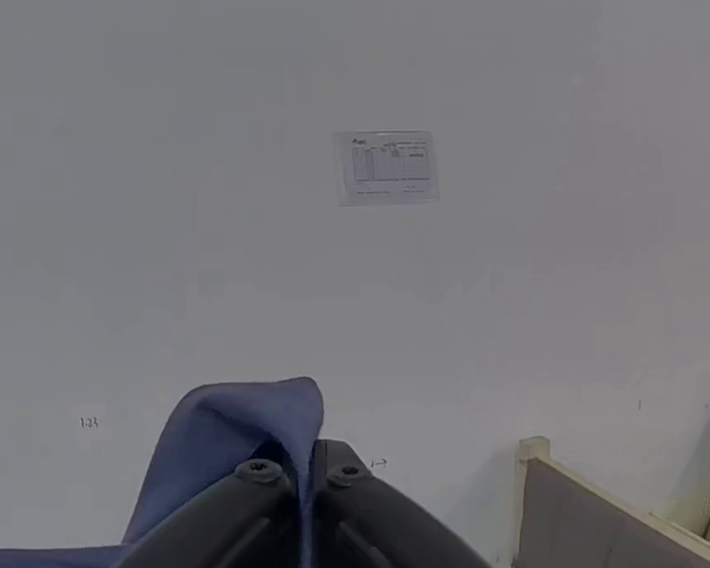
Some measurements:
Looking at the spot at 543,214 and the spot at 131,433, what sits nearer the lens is the spot at 131,433.
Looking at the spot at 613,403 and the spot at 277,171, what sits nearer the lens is the spot at 277,171.
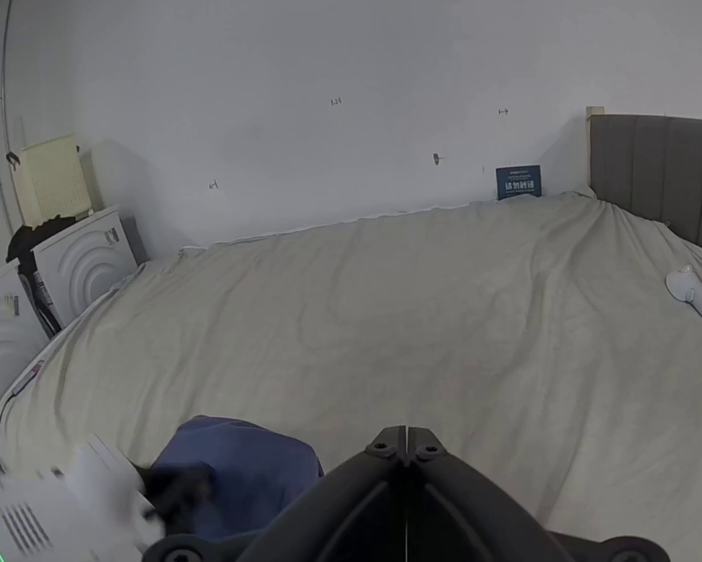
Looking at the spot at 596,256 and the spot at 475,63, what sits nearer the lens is the spot at 596,256.
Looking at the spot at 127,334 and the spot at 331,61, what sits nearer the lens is the spot at 127,334.
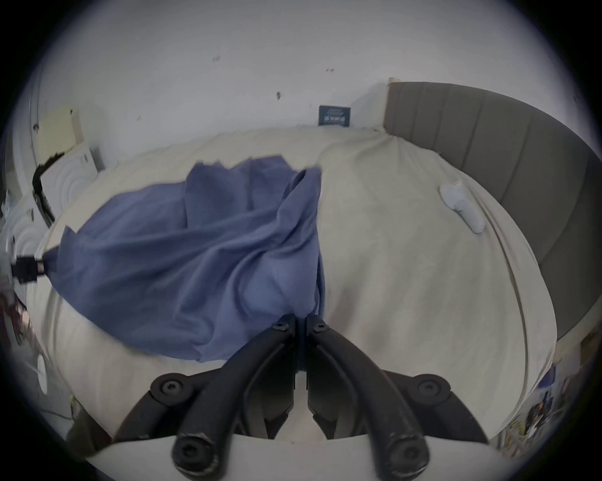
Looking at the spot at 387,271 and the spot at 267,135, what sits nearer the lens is the spot at 387,271.
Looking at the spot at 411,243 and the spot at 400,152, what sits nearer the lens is the spot at 411,243.
